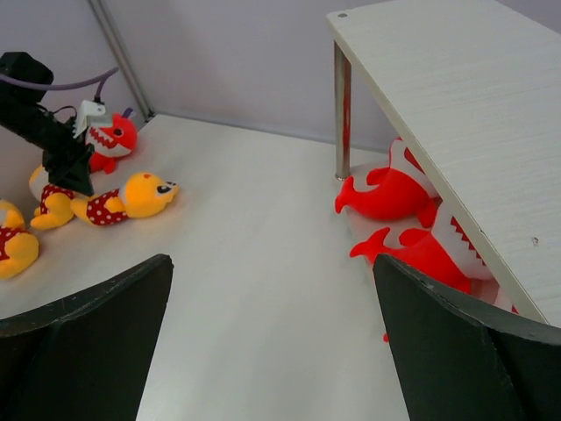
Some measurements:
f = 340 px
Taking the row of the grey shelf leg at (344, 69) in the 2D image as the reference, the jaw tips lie below it.
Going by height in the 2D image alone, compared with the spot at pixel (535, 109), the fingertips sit lower.
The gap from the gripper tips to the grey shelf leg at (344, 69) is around 16.7 inches.
